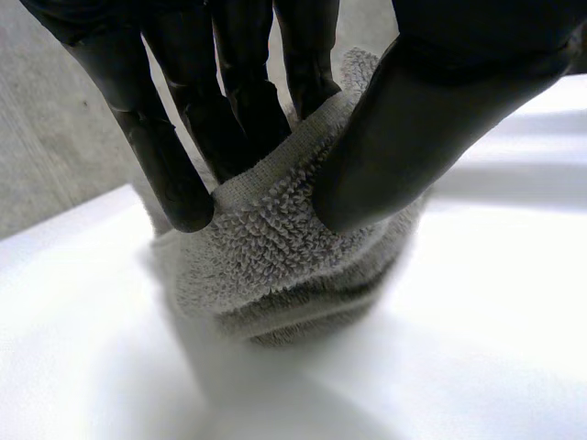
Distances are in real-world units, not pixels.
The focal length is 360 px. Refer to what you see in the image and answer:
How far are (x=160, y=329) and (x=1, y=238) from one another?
40.7 cm

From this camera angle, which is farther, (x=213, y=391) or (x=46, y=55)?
(x=46, y=55)

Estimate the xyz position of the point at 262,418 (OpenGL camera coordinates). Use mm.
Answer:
(-21, -131, -239)

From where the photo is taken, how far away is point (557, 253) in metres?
0.303

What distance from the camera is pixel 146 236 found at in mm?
488

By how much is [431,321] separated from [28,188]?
622mm

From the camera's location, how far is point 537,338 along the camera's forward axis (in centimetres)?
24.0

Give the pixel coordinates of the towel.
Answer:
(275, 265)

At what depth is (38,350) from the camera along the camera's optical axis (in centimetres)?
33.1

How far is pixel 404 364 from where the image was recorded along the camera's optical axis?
9.80 inches

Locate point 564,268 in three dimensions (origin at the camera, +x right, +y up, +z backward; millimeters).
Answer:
(218, -36, -288)

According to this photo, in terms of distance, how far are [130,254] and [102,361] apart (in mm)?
172

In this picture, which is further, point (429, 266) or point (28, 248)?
point (28, 248)

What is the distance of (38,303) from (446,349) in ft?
1.355

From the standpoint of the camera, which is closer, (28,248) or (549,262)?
(549,262)

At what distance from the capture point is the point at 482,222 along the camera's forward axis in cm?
36.4

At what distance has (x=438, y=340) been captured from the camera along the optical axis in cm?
25.6

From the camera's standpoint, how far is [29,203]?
576mm
